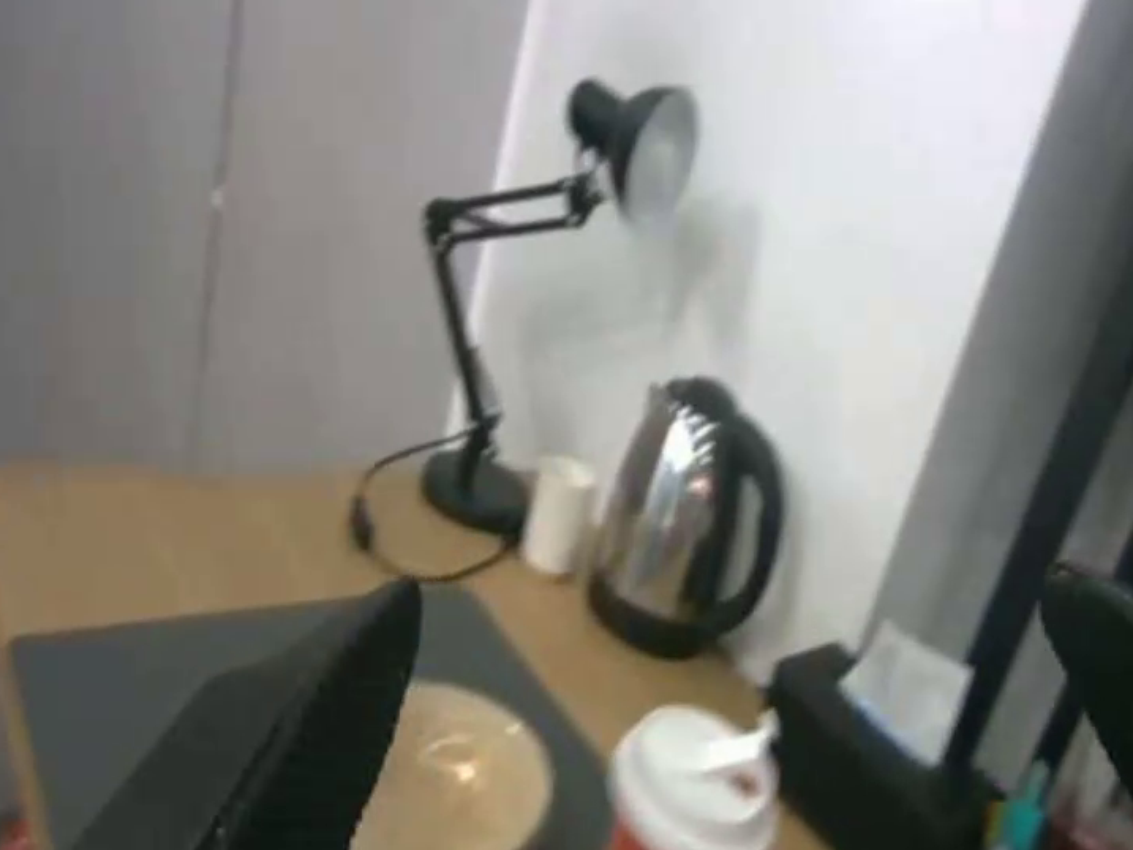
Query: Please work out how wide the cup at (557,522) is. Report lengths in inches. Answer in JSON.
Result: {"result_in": 2.9}
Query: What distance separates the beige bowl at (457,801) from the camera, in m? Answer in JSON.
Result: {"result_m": 0.566}
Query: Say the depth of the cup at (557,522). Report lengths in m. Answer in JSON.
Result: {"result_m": 0.942}
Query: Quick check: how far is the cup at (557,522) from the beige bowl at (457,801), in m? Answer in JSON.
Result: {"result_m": 0.406}
